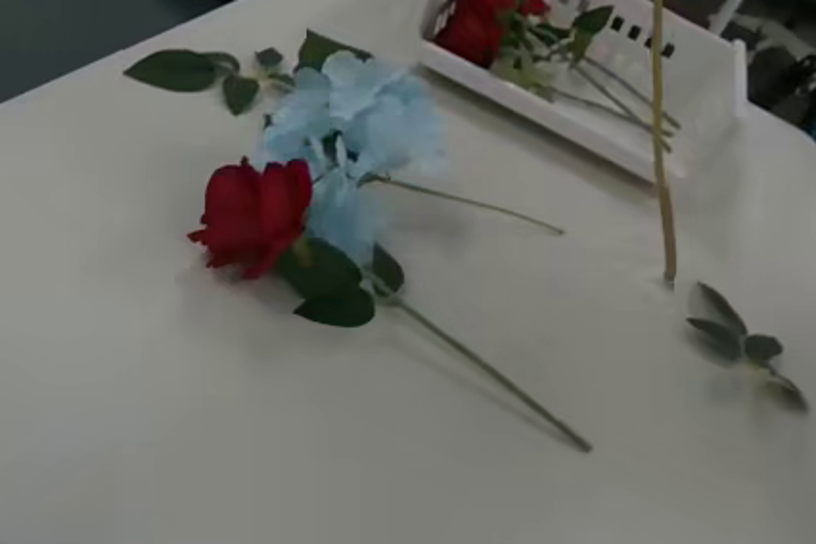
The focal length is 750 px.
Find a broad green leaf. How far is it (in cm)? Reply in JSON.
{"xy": [167, 68], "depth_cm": 65.3}
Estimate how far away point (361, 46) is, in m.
0.826
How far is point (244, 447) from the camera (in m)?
0.426
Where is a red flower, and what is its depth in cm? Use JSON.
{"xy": [244, 217], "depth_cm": 47.3}
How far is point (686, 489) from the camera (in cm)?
52.6
